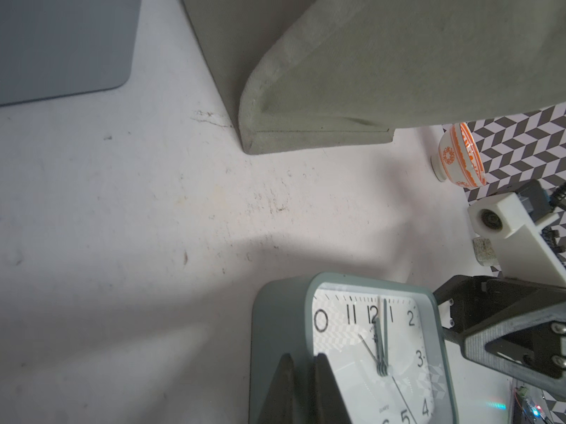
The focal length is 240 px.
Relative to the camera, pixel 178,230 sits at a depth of 0.11 m.
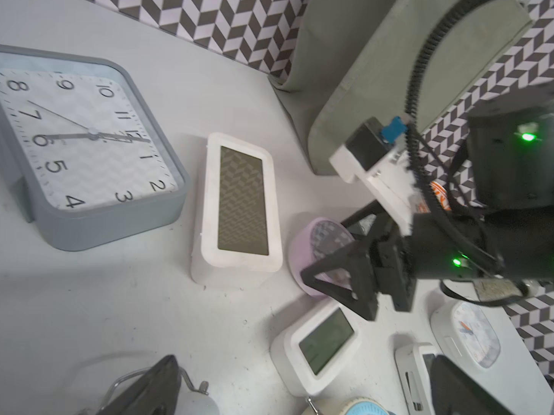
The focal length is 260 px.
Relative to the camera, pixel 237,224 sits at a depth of 0.23 m.
